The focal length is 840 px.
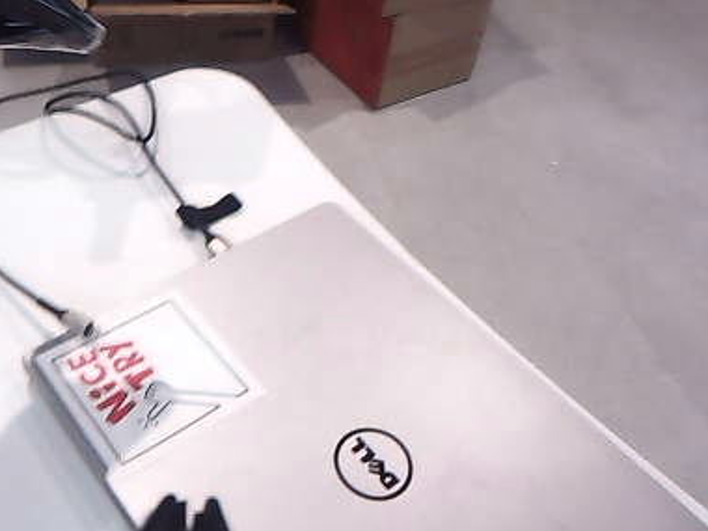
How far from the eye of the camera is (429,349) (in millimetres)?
497

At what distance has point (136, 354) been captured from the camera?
0.46 m

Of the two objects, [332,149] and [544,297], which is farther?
[332,149]

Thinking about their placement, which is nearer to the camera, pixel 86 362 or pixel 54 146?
pixel 86 362

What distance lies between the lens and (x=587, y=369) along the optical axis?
4.715 feet

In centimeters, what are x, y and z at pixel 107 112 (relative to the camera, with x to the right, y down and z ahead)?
(-18.9, -11.7, 62.9)

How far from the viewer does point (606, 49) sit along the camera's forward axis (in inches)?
85.31

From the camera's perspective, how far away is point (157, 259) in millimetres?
537

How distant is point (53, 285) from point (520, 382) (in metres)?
0.28

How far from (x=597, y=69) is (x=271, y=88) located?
0.81 meters

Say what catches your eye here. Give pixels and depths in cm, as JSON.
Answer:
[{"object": "laptop", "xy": [470, 505], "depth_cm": 43.5}]

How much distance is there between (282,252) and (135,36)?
1.36 m

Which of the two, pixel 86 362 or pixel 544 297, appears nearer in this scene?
pixel 86 362

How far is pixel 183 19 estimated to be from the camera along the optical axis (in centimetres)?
174.6

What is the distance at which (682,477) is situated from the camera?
1.32 m

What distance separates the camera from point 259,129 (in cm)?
64.4

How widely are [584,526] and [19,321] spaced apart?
324mm

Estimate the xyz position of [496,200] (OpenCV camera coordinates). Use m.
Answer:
(0.279, -0.129, 1.696)
